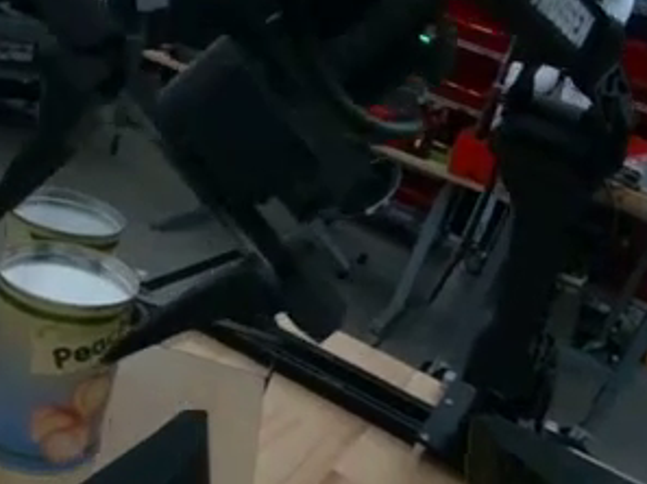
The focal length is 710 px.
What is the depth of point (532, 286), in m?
0.63
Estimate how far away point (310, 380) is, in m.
0.84
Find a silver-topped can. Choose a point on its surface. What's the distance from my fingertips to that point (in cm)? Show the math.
Where the fingertips would meet: at (353, 452), depth ≈ 11.0 cm
Silver-topped can: at (62, 286), depth ≈ 32.4 cm
Ahead = object depth − fingertip depth = 32.4 − 11.0 = 21.4 cm
Right of the fingertips ≈ -11.4 cm
Down from the fingertips ≈ -3.9 cm
Straight-line distance = √(ahead² + right² + down²) = √(21.4² + (-11.4)² + (-3.9)²) = 24.6 cm
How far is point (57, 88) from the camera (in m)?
0.28
